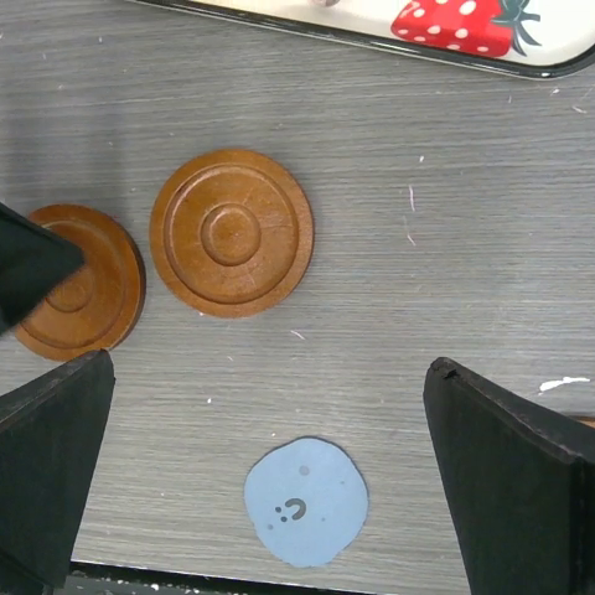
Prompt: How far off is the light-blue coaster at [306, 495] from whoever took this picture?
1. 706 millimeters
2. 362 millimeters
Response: 2.

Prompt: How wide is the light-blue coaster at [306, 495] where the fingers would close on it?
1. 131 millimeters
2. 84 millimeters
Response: 2.

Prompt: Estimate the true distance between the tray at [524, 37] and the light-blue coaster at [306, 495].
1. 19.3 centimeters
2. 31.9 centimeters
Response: 2.

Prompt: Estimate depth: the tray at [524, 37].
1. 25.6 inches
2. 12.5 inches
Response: 2.

